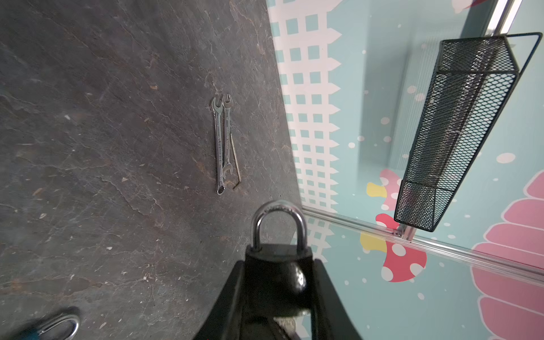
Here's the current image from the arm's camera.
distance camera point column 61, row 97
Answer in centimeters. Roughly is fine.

Depth: 17 centimeters.

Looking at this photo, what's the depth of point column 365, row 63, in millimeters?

Close to 462 millimeters.

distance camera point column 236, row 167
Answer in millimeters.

Looks like 410 millimeters.

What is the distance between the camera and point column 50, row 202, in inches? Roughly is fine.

Around 7 inches.

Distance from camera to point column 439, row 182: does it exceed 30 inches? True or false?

False

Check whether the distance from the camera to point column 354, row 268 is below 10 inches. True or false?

False

